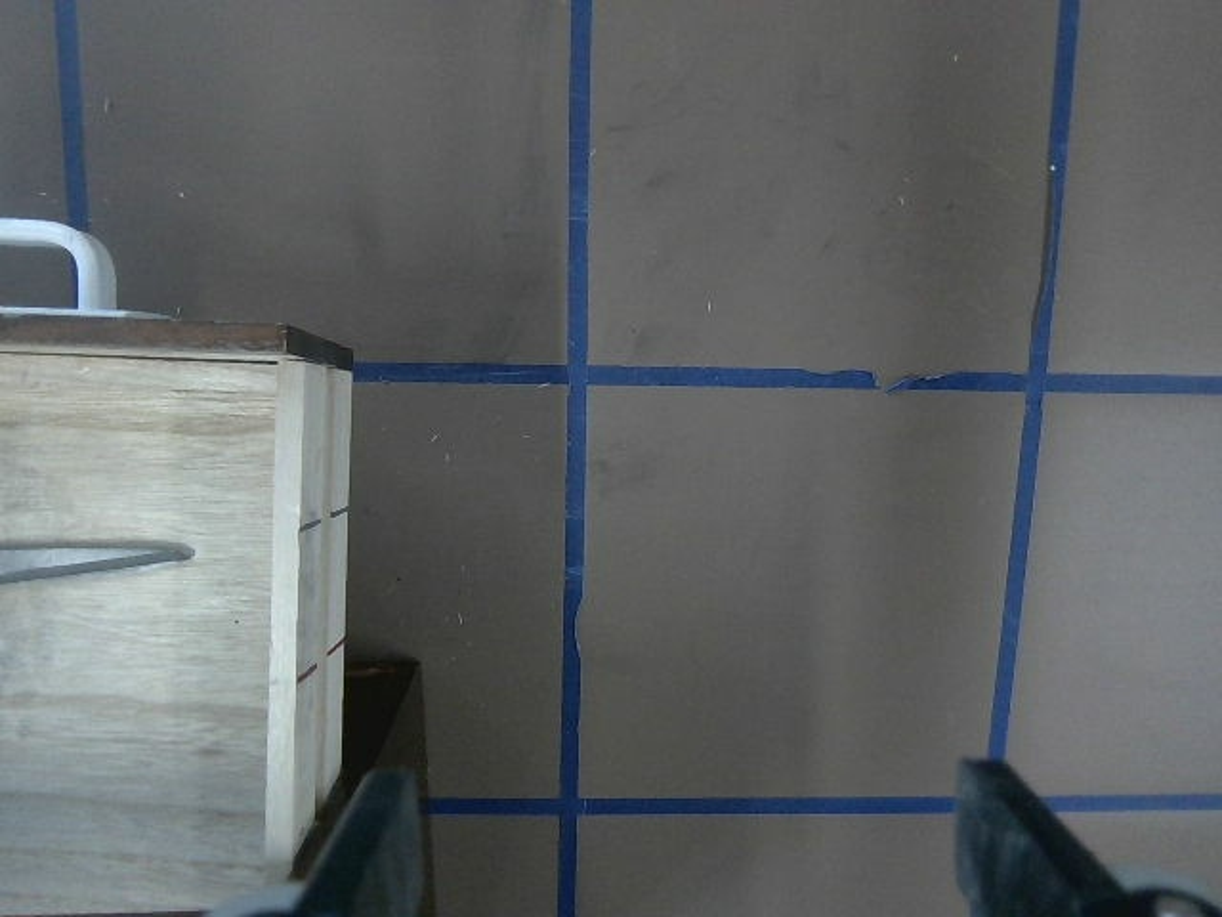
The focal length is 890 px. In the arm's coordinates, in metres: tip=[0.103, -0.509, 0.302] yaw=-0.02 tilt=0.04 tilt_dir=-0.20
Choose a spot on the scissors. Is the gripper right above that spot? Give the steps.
Scissors: pixel (23, 562)
Spot straight below the gripper: (617, 508)
Error right in the picture ≈ -0.232 m
Error up in the picture ≈ 0.006 m, after correcting for the viewing angle (in raw pixels, the point is below the landing spot)
Picture right, in the arm's axes = (cos(yaw), sin(yaw)) = (cos(-0.02), sin(-0.02)) = (1.000, -0.020)
Picture up, in the arm's axes = (-sin(yaw), cos(yaw)) = (0.020, 1.000)
Move = error right · picture right + error up · picture up = -0.232 · (1.000, -0.020) + 0.006 · (0.020, 1.000) = (-0.232, 0.011) m
Target = tip + move = (0.103, -0.509) + (-0.232, 0.011) = (-0.129, -0.498) m
Length of the move = √((-0.232)² + 0.011²) = 0.232 m
Lined up (within 0.02 m)? 0.232 ≥ 0.02, so no
